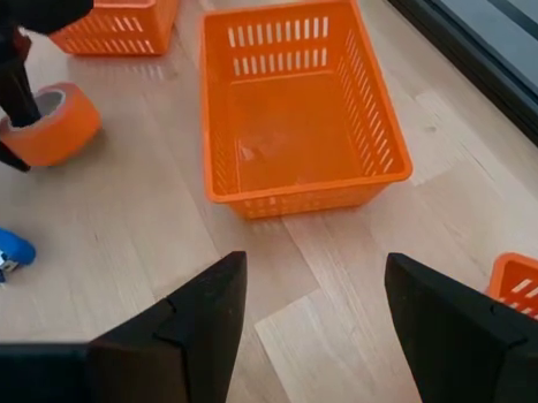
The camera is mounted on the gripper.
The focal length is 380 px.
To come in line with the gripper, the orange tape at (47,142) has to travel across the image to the right.
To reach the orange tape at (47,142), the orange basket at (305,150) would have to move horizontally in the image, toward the left.
